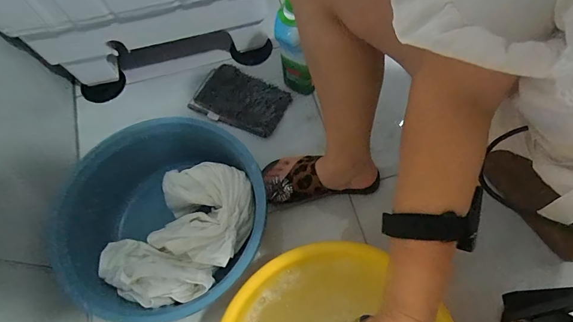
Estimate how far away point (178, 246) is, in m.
0.54
